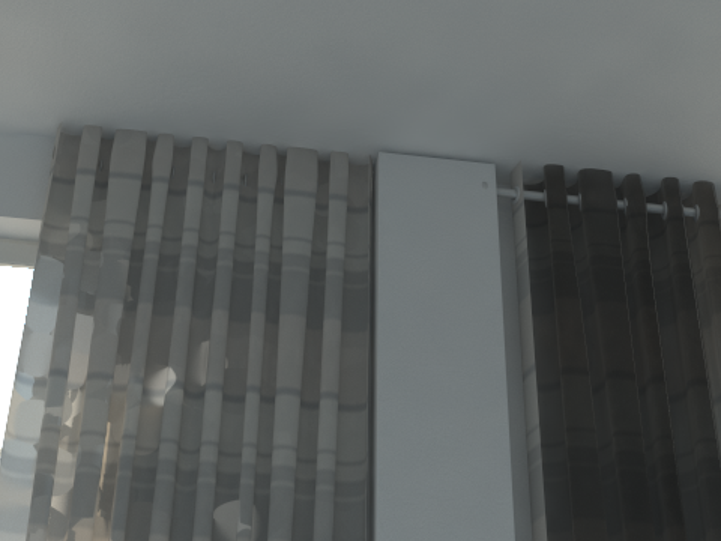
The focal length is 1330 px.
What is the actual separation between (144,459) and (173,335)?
36 cm

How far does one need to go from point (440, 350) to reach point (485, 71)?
824 millimetres

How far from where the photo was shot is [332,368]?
3766 mm

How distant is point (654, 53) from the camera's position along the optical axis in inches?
149

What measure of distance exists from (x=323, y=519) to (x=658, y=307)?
1327 mm

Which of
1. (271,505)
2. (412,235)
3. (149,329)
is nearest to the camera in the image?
(271,505)

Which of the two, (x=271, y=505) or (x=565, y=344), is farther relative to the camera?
(x=565, y=344)

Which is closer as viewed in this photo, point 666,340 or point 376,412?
point 376,412

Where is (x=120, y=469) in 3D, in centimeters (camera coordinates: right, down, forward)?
(-63, 52, 351)

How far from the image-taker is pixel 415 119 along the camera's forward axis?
4.06 m

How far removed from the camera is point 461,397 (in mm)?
3751

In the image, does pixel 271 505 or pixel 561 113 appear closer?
pixel 271 505

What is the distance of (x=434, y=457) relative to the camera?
3641 millimetres

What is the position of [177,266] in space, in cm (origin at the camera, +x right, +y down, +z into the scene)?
(-54, -1, 395)

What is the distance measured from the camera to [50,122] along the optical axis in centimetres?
410

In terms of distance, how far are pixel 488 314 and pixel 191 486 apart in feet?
3.28

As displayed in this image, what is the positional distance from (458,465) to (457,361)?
32 centimetres

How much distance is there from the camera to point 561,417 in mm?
3861

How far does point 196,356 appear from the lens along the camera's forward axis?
3800mm

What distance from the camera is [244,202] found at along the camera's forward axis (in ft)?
13.5

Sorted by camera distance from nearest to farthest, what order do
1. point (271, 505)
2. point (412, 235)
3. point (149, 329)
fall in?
point (271, 505) < point (149, 329) < point (412, 235)

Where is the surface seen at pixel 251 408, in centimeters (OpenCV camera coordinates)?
(-30, 38, 366)

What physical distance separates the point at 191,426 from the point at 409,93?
1.17 m
